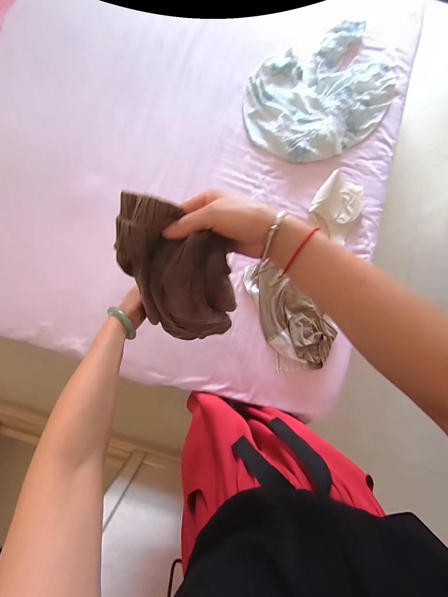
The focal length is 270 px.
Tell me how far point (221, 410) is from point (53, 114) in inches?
42.10

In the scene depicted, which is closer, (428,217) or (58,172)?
(58,172)

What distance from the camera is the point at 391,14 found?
3.305 ft

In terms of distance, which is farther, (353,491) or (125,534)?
(125,534)

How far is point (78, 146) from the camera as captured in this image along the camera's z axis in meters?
0.886

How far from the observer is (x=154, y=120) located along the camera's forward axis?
942mm

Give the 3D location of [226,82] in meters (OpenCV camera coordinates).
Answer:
(0.010, -0.776, 0.977)

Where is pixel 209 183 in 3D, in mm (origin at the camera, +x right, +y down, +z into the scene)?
(-50, -382, 906)

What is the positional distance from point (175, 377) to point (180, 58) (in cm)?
111.6

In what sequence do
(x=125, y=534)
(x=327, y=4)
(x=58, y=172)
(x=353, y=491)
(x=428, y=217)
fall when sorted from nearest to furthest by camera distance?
(x=353, y=491)
(x=125, y=534)
(x=58, y=172)
(x=327, y=4)
(x=428, y=217)

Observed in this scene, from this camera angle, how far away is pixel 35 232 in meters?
0.920

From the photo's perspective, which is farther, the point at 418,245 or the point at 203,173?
the point at 418,245

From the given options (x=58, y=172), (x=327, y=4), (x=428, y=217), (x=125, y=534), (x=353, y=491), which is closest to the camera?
(x=353, y=491)

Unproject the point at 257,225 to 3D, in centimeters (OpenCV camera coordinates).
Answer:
(3.3, -7.1, 26.2)

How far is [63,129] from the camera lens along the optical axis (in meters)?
0.886

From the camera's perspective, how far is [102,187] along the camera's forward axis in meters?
0.897

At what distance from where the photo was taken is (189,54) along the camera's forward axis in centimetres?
97.9

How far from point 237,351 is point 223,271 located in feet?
1.975

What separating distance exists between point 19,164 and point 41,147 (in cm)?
8.9

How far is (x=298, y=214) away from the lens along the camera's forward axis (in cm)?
89.3

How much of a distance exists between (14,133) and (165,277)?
3.210 ft

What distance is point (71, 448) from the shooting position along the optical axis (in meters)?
0.296

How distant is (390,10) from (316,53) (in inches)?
14.67
